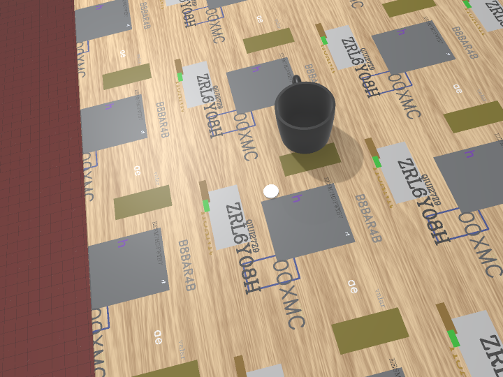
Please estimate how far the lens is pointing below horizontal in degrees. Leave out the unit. 61
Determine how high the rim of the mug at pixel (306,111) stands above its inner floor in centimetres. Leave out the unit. 5.4
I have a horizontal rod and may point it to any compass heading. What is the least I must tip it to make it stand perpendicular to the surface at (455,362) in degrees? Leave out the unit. 90
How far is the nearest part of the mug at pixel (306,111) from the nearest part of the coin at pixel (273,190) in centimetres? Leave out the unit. 5.4
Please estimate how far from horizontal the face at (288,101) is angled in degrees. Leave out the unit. 86
